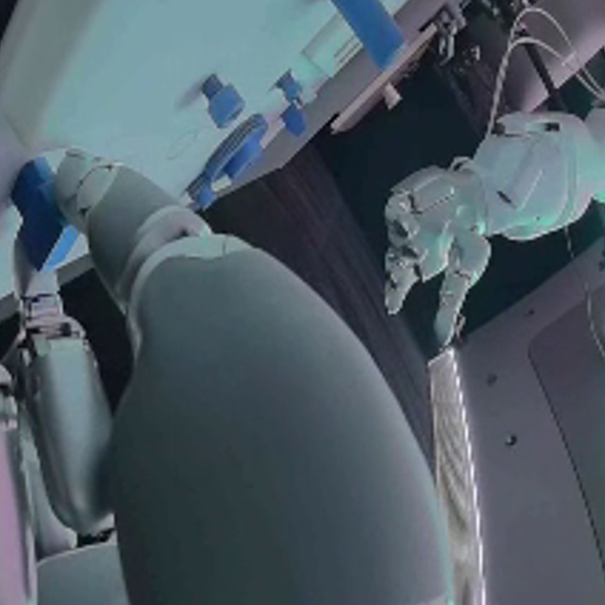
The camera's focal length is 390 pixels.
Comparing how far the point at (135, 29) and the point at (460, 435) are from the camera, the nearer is the point at (135, 29).
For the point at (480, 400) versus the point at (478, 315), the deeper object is the point at (478, 315).
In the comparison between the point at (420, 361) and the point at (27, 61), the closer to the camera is the point at (27, 61).
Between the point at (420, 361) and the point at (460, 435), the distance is 0.71 metres.
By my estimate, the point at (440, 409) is 2.68 metres from the camera.
